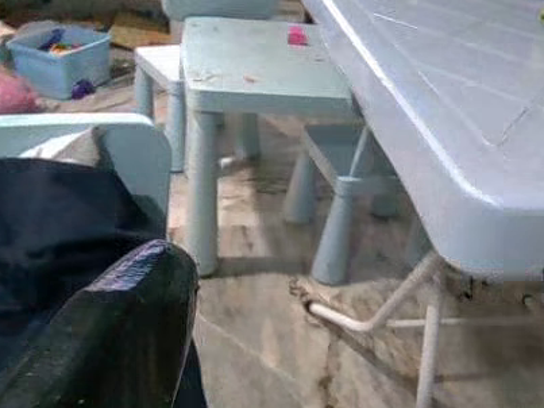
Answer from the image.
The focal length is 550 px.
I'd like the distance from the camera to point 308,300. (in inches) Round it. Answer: Roughly 49 inches.
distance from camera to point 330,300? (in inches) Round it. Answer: Somewhere near 50 inches.
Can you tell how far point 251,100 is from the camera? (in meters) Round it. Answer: It's roughly 1.07 meters from the lens.
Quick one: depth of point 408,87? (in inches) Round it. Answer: Around 15 inches.
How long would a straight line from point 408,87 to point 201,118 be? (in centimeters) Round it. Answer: Around 75 centimeters, point to point.
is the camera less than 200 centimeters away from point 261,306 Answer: Yes
